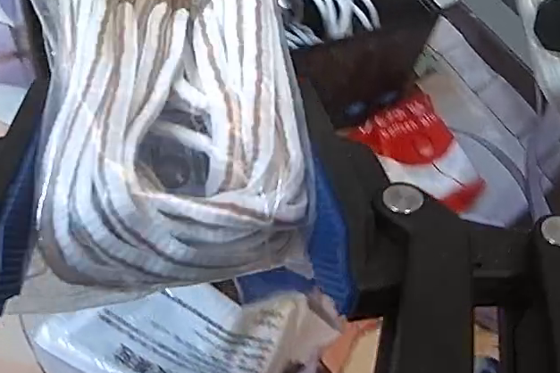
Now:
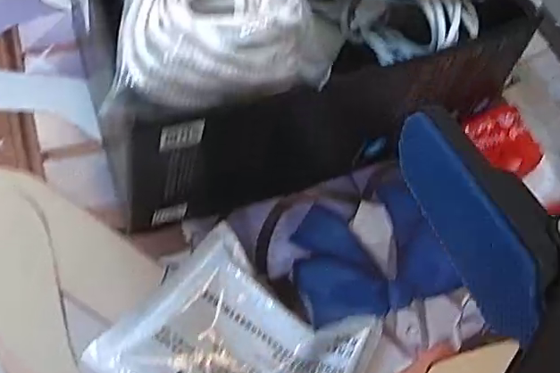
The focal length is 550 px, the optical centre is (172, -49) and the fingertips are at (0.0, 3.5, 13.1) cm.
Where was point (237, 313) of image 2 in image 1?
[170, 291]
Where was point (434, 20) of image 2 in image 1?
[325, 11]
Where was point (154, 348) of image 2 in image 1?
[98, 327]
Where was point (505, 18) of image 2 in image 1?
[403, 12]
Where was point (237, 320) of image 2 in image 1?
[170, 298]
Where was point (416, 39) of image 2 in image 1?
[316, 30]
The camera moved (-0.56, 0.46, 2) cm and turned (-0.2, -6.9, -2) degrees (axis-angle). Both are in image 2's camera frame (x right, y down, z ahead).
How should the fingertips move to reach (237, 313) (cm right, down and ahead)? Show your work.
Same point in image 1: (170, 291)
Lens distortion: too large to triangulate
Depth ≈ 15.0 cm
Right of the camera ≈ 2.1 cm
Down from the camera ≈ 11.8 cm
From the fingertips = (right, down, depth) − fingertips = (2.1, 11.8, 15.0) − (0.0, 3.5, 13.1) = (2.1, 8.3, 1.9) cm
Between the fingers? no
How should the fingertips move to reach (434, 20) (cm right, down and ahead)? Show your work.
Same point in image 1: (325, 11)
Lens distortion: too large to triangulate
Depth ≈ 18.5 cm
Right of the camera ≈ 9.6 cm
Down from the camera ≈ 2.5 cm
From the fingertips = (right, down, depth) − fingertips = (9.6, 2.5, 18.5) − (0.0, 3.5, 13.1) = (9.6, -1.0, 5.4) cm
Between the fingers? no
